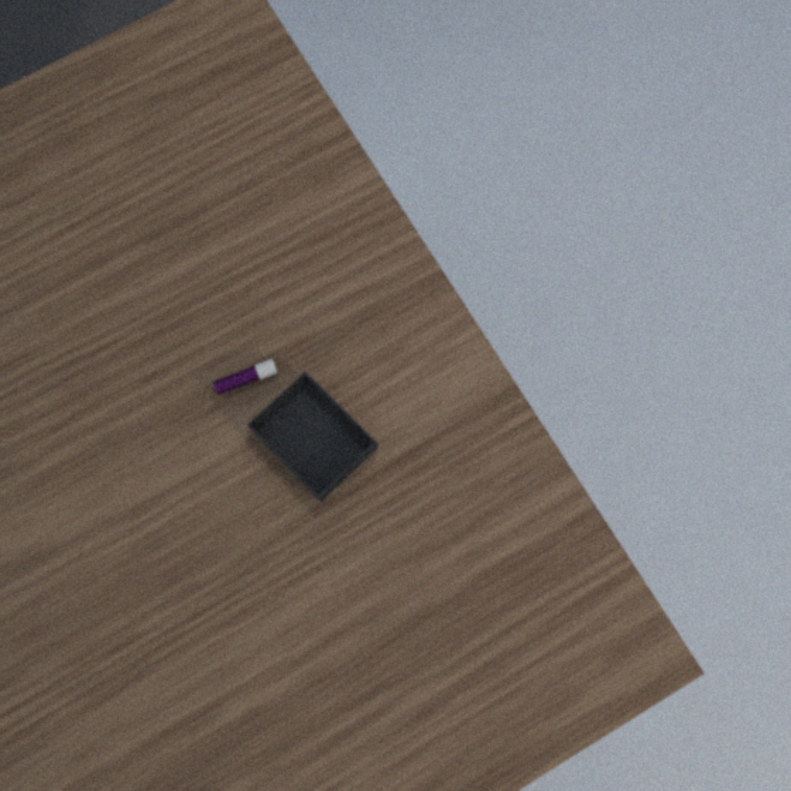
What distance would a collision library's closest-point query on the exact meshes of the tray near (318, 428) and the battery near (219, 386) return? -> 16 millimetres
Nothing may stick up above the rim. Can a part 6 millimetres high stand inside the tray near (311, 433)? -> yes
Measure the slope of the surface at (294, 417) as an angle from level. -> 0 deg
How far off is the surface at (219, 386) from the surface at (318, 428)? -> 74 millimetres
